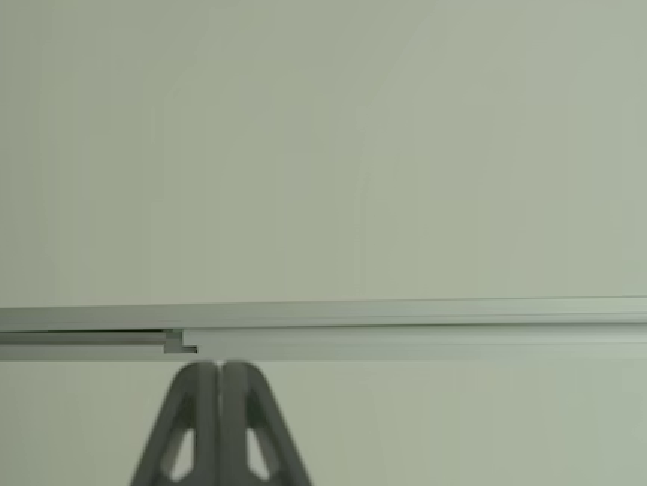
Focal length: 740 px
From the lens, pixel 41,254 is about 0.648 m away.
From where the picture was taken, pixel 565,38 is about 0.640 m away.
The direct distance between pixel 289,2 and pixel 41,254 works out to 0.306 m.
